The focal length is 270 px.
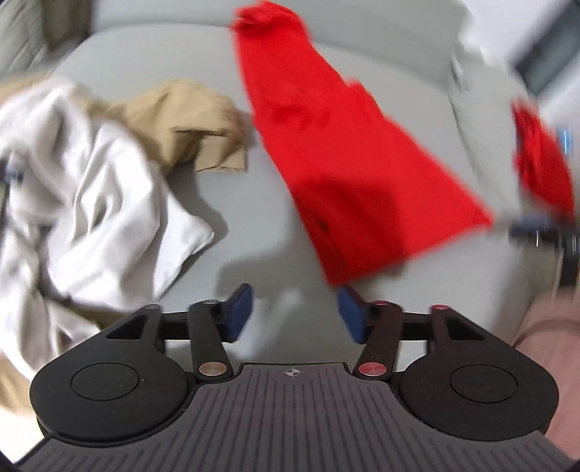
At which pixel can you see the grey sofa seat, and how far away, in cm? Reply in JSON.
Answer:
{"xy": [225, 203], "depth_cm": 21.4}

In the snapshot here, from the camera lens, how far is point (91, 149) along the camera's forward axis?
0.144 m

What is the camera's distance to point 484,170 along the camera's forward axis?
1.373ft

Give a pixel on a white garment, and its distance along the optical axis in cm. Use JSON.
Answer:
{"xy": [83, 203], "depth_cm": 13.2}

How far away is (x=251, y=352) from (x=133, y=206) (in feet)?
0.385

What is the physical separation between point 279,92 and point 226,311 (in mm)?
287

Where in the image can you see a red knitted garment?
(348, 160)

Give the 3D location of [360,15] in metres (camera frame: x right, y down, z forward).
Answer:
(0.135, -0.448, 0.417)

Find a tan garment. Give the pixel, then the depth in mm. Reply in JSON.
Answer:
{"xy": [189, 120], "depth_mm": 189}

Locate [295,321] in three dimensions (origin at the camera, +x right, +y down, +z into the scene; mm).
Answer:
(1, 61, 185)

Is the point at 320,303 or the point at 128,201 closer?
the point at 128,201

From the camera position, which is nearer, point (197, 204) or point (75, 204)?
point (75, 204)

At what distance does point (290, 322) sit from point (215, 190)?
0.121m

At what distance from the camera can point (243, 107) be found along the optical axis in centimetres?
29.3

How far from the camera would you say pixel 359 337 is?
0.101m

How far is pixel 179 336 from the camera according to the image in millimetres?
90

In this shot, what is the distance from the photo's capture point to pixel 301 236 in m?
0.221

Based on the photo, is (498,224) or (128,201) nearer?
(128,201)

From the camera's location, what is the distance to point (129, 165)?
15.2 centimetres

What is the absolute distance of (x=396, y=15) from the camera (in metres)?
0.410

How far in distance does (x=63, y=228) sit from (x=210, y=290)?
10.6 centimetres
